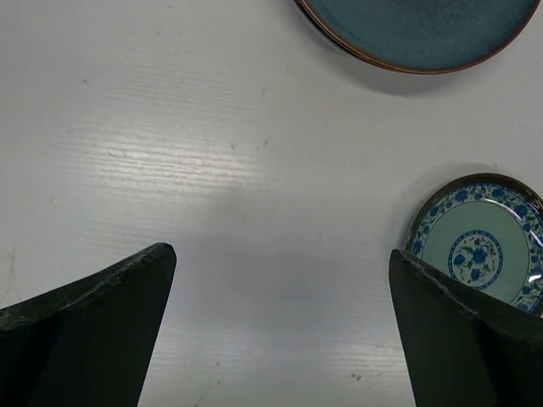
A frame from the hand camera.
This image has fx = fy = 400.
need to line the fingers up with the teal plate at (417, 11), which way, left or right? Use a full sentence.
In the photo, the teal plate at (417, 11) is found to the right of the gripper.
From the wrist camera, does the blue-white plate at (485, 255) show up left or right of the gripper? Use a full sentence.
With respect to the fingers, the blue-white plate at (485, 255) is located on the right.
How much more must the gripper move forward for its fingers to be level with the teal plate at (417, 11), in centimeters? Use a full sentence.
The gripper's remaining advance to be level with the teal plate at (417, 11) is 23.0 cm.
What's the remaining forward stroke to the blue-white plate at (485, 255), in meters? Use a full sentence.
Looking down the gripper's axis, the fingertips are behind the blue-white plate at (485, 255) by 0.112 m.
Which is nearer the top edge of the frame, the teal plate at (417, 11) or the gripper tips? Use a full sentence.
The teal plate at (417, 11) is nearer the top of the frame than the gripper tips.
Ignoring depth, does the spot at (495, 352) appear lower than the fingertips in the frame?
Yes.
